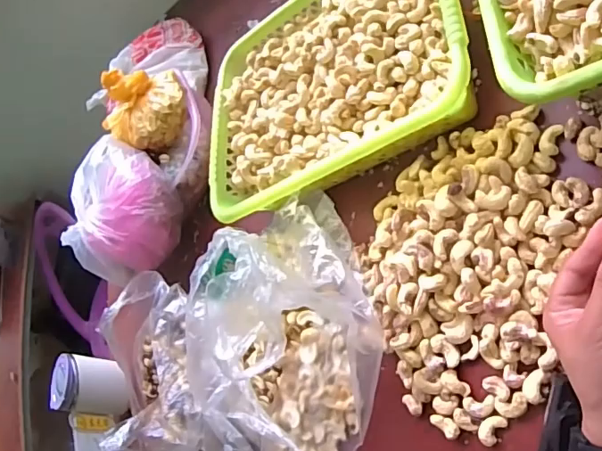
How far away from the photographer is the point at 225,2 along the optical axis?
0.92 metres

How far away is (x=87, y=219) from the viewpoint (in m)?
0.73

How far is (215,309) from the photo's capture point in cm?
49.4

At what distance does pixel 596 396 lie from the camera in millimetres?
269

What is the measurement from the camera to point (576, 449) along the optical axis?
0.29m

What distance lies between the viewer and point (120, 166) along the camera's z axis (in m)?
0.70

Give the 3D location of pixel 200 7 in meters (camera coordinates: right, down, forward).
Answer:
(-0.216, -0.403, 0.996)

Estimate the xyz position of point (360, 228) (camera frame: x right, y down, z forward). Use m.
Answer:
(0.059, 0.003, 0.547)

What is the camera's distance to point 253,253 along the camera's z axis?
1.425 ft

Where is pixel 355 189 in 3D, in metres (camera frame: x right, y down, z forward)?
(0.056, -0.037, 0.559)

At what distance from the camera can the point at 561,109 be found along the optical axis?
406 mm

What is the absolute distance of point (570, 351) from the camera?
0.28 meters
